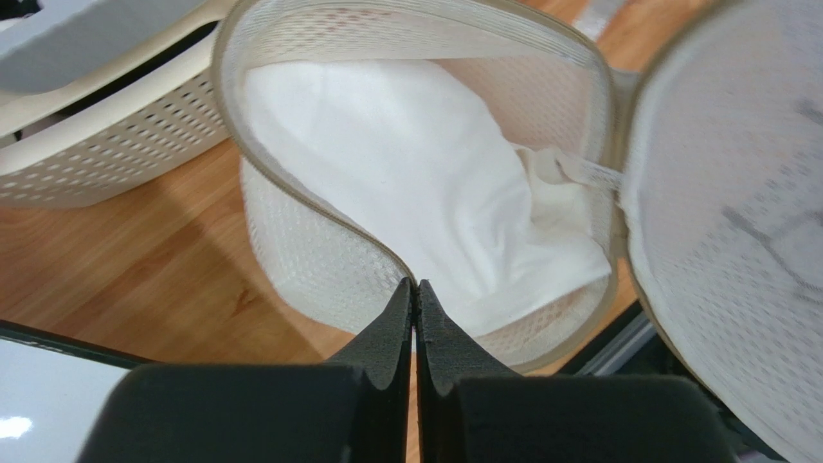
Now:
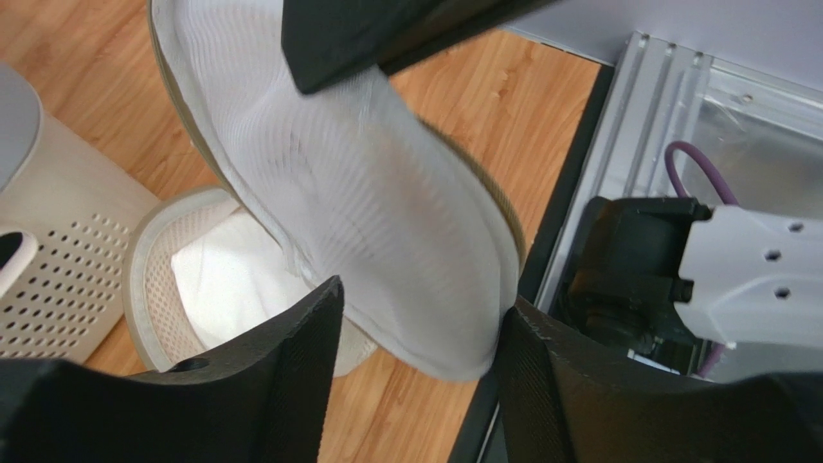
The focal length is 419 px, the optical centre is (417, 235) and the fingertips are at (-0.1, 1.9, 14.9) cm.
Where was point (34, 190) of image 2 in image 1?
out of view
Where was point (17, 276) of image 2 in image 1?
[194, 74]
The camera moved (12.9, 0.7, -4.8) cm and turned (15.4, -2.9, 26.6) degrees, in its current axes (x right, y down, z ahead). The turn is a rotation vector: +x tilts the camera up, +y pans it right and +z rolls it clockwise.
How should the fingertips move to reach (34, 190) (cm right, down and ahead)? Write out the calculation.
Same point in image 1: out of view, so can't triangulate
Depth ≈ 23.8 cm
Right of the camera ≈ -22.1 cm
Down from the camera ≈ -2.6 cm
From the fingertips = (right, down, depth) - fingertips = (-22.1, -2.6, 23.8) - (-0.1, 1.9, 14.9) = (-22.0, -4.5, 8.9) cm
Between the fingers? no
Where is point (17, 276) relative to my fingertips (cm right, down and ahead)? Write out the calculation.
Same point in image 1: (194, 74)
Lens distortion: small
Corrected for the turn = (194, 74) rotated by (-15.4, 2.9, -26.6) degrees = (206, 296)
Shift in x = 206 - 17 = 189 px
Pixels from centre = 206 - 417 = -211 px
Depth = (focal length · move right - pixels from centre · move ahead) / shift = (419 · 12.9 - (-211) · (-4.8)) / 189 = (5405.1 - 1012.8) / 189 = 4392.3 / 189 = 23.2 cm
Right of the camera ≈ -22.5 cm
Down from the camera ≈ 2.3 cm
From the fingertips = (right, down, depth) - fingertips = (-22.5, 2.3, 23.2) - (-0.1, 1.9, 14.9) = (-22.4, 0.4, 8.3) cm
Between the fingers? no
